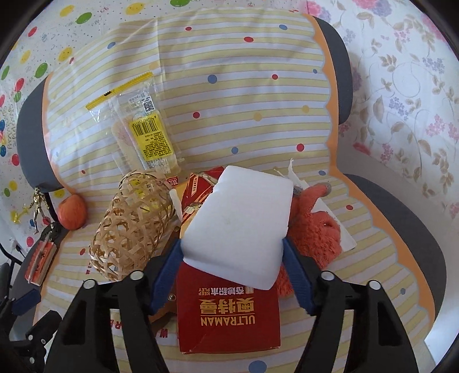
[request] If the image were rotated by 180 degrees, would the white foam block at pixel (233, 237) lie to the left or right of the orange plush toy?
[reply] right
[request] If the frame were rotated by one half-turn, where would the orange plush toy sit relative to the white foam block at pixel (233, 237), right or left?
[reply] left
